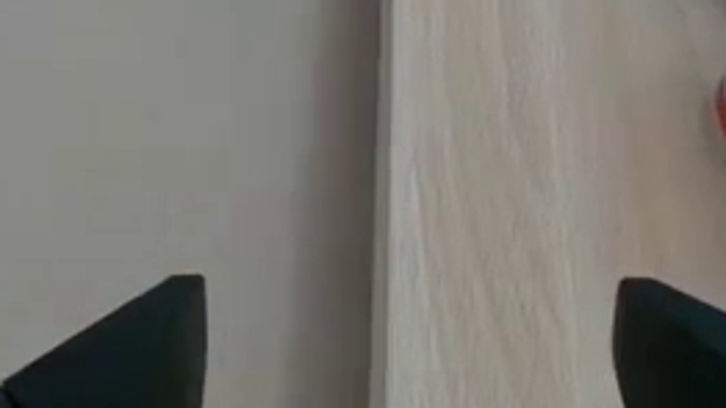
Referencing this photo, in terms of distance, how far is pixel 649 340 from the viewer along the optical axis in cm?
9.8

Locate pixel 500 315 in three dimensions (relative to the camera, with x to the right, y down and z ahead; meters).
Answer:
(0.033, 0.026, 0.218)

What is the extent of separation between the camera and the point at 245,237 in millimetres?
259

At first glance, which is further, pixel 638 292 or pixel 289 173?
pixel 289 173

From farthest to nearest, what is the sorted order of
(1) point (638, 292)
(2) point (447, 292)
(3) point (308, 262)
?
(3) point (308, 262)
(2) point (447, 292)
(1) point (638, 292)

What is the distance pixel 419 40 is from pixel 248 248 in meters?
0.078

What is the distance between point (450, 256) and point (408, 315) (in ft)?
0.068

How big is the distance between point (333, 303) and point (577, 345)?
0.232 ft

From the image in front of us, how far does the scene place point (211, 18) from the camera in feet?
1.000

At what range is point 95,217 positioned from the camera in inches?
9.70

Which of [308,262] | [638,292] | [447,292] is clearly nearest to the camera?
[638,292]

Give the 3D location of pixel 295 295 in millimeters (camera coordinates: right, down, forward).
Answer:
(-19, 25, 254)

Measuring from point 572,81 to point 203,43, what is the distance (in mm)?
120

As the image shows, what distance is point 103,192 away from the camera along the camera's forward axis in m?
0.252

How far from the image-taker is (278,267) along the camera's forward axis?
257mm

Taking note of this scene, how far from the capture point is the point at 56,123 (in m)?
0.260

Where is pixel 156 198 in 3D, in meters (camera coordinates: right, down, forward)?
(-0.059, -0.002, 0.257)

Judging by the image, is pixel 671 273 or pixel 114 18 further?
pixel 114 18

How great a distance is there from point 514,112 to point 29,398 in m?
0.202

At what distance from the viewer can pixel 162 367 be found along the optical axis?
87mm

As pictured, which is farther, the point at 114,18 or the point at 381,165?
the point at 114,18

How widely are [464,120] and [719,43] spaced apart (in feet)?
0.370

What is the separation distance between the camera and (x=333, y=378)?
0.243m
